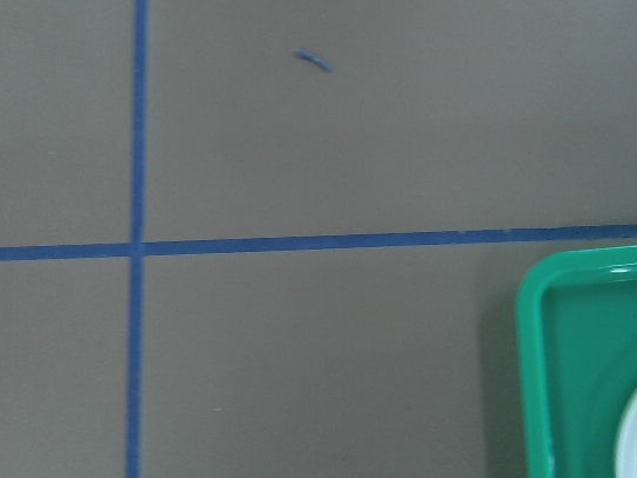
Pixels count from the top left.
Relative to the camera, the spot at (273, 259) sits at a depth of 15.7 inches.
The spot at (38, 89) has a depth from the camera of 16.1 inches.
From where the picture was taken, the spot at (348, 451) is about 15.4 inches away.
